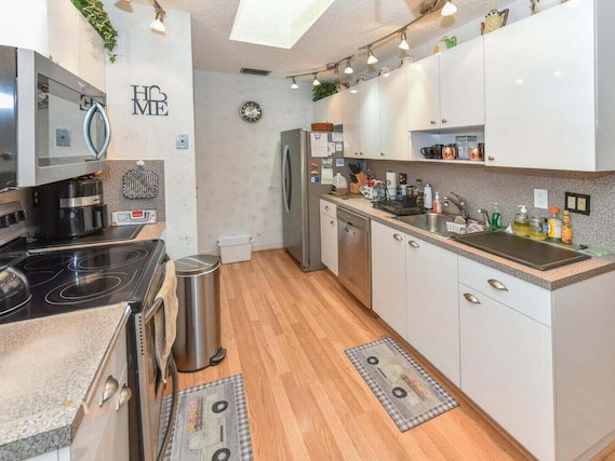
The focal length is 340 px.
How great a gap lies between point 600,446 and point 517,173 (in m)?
1.47

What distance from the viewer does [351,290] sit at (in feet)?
10.5

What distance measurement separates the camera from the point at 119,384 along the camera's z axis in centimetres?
93

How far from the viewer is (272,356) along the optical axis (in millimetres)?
2399

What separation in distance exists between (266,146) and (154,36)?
2.44 m

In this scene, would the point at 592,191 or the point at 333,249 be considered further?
the point at 333,249

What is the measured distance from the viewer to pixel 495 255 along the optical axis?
1685mm

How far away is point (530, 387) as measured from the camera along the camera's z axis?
148 cm

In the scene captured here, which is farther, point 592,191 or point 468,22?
point 468,22

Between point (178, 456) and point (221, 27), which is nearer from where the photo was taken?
point (178, 456)

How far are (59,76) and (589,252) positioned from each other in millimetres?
2426

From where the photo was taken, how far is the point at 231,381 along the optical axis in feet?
6.97

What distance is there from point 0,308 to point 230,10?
235 cm

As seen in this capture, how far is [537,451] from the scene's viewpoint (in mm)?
1474

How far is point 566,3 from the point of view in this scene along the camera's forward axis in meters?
1.53

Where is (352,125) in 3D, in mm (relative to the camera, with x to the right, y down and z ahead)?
(490, -1139, 3716)

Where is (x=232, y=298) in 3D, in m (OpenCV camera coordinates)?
(-0.74, 0.67, 3.36)

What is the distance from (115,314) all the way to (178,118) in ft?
5.90

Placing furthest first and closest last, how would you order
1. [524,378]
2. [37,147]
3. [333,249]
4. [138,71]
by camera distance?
1. [333,249]
2. [138,71]
3. [524,378]
4. [37,147]

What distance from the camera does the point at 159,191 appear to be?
2.38 m

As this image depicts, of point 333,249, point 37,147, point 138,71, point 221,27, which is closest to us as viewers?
point 37,147

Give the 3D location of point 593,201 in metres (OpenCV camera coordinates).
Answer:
(1.44, -0.15, 1.75)

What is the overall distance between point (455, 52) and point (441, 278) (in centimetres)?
145
